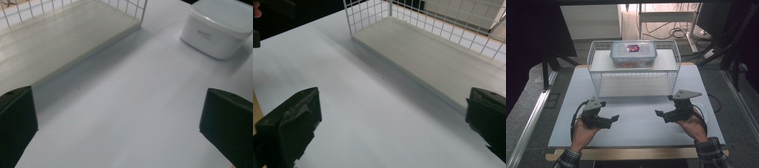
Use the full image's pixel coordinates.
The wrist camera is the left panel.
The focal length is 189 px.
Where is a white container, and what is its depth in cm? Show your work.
Position in the image: (221, 26)
Opposite edges: (190, 10), (246, 38)
Apparent size = √((246 - 190)² + (38 - 10)²) = 63 px
Physical size ≈ 10.4 cm
Depth = focal length × physical size / apparent size = 189 × 10.4 / 63 = 31.2 cm
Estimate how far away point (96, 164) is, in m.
0.21
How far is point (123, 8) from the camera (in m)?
0.46
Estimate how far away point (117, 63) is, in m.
0.33
